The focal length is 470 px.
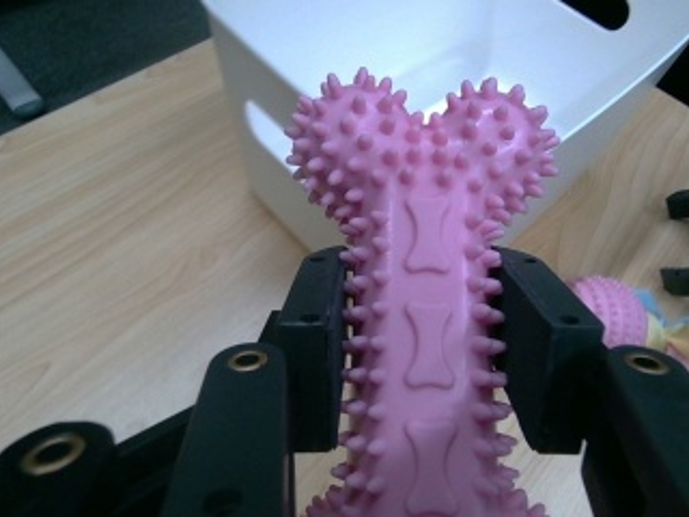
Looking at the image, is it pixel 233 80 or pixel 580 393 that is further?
pixel 233 80

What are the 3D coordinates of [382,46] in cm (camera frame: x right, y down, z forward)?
(2.9, -16.1, 35.3)

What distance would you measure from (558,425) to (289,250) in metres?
0.254

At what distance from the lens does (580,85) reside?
1.151ft

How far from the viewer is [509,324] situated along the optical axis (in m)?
0.086

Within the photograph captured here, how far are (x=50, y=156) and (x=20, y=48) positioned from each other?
1330 millimetres

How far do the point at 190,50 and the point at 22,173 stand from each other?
168 mm

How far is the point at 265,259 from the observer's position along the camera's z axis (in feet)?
1.027

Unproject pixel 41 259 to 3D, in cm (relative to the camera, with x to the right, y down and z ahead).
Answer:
(-19.0, 0.1, 30.4)

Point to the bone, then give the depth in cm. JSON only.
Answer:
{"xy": [423, 313], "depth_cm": 8.2}

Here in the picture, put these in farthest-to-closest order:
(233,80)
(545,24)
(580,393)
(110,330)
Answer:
(545,24)
(110,330)
(233,80)
(580,393)

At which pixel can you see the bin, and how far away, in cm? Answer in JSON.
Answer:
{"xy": [519, 65], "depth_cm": 38.2}

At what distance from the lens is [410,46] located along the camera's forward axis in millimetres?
372

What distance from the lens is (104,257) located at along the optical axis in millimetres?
307

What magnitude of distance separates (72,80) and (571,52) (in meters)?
1.366

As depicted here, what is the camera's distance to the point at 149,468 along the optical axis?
0.067 meters

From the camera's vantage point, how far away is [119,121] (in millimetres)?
366

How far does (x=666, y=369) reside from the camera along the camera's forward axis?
66 millimetres
